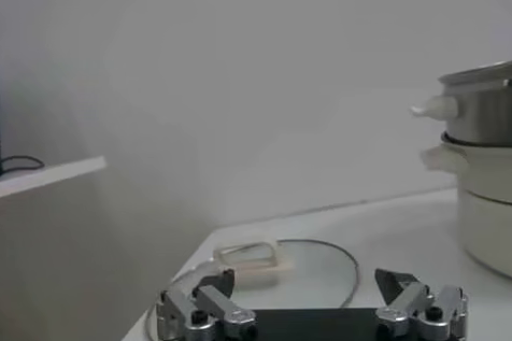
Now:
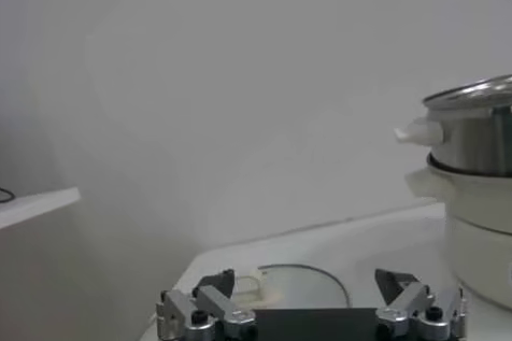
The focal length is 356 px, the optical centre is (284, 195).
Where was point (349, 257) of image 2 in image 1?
[361, 234]
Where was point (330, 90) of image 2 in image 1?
[349, 72]
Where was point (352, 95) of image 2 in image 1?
[370, 77]
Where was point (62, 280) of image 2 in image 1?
[84, 250]
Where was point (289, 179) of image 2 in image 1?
[305, 159]
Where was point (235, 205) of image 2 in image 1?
[251, 184]
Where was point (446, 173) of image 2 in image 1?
[460, 147]
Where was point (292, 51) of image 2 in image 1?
[312, 31]
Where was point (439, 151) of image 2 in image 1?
[453, 127]
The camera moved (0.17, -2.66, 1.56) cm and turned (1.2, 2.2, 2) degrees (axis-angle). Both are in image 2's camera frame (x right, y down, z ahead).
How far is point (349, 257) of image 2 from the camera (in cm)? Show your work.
Match in image 1: (361, 234)
Lens distortion: small
With the camera's turn undone = (361, 234) rotated by (-1.2, -2.2, -2) degrees = (348, 239)
Disparity in y = 239 - 257 = -18 px
Pixels from centre = 239 - 195 = 44 px
Depth = (focal length * move down - pixels from centre * move ahead) / disparity = (356 * (-2.66) - 44 * 1.56) / (-18) = (-946.96 - 68.64) / (-18) = -1015.6 / (-18) = 56.4 cm
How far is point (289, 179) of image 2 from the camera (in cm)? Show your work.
Match in image 1: (305, 159)
Lens distortion: small
With the camera's turn undone = (305, 159) rotated by (-1.2, -2.2, -2) degrees = (290, 166)
Disparity in y = 166 - 179 = -13 px
Pixels from centre = 166 - 195 = -29 px
Depth = (focal length * move down - pixels from centre * move ahead) / disparity = (356 * (-2.66) - (-29) * 1.56) / (-13) = (-946.96 - (-45.24)) / (-13) = -901.72 / (-13) = 69.4 cm
